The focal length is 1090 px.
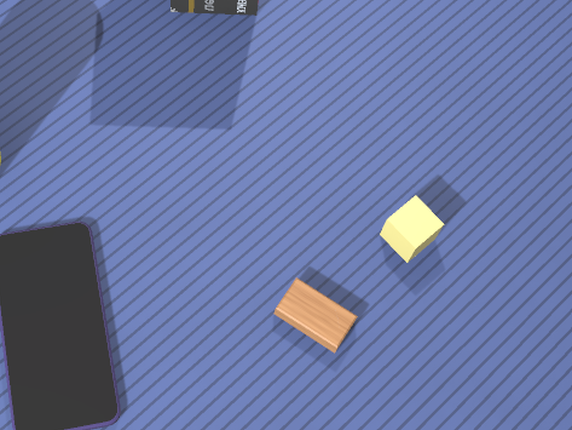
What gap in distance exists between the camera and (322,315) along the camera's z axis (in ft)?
2.62

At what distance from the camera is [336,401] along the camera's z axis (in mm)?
790

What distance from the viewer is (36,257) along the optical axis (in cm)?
80.0

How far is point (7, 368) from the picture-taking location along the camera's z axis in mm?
766

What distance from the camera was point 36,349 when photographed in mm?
773

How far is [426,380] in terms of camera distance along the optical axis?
0.80 meters

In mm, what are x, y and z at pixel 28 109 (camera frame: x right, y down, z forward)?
(-203, -83, 855)

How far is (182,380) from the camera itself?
0.78 meters

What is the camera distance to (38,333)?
2.552ft

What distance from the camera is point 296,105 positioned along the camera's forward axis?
0.88m

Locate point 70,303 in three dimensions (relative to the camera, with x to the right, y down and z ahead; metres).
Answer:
(-0.156, 0.064, 0.789)

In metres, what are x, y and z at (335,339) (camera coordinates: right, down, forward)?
(0.036, 0.090, 0.792)
